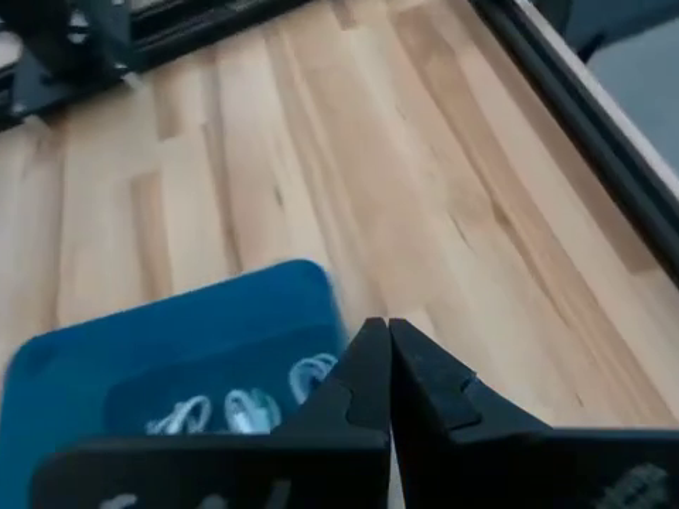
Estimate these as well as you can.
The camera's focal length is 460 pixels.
What's the range from the camera to the bin at <181, 340>? Report lengths in m.

0.270 m

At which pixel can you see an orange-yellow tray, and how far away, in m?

not in view

Hey, which is nearer the camera, the point at <72, 60> or the point at <659, 335>?

the point at <659, 335>

